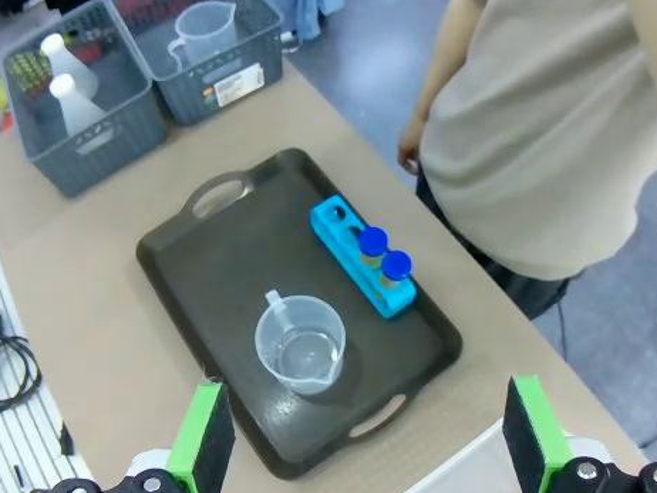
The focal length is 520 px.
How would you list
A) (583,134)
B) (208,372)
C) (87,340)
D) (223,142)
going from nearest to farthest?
(583,134) < (208,372) < (87,340) < (223,142)

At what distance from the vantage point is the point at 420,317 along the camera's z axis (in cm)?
66.1

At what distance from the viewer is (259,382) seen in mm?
634

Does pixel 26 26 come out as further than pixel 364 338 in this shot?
Yes

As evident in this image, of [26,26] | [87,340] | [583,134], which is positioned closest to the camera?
[583,134]

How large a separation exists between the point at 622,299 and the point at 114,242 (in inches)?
62.94

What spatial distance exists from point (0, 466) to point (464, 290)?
82.4cm

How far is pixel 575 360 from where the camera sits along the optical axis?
4.954ft

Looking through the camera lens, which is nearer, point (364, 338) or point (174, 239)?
point (364, 338)

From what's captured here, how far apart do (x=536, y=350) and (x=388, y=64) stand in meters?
1.685

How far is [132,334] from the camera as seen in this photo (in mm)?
672

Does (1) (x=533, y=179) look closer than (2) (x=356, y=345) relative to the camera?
Yes

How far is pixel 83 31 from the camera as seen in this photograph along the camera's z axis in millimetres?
834

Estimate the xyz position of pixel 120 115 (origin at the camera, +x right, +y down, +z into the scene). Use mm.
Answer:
(-303, -188, 692)

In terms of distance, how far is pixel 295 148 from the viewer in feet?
2.470

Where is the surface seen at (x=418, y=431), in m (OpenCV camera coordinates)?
(0.109, 0.228, 0.602)

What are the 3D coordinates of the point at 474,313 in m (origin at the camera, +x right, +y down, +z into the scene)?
(0.192, 0.089, 0.663)

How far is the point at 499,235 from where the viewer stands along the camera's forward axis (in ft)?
2.263

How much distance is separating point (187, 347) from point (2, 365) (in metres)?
0.457

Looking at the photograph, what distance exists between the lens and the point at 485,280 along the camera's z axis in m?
0.681

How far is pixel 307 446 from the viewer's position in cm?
59.9

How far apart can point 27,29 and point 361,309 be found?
2.663 m

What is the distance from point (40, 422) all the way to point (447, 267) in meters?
0.708
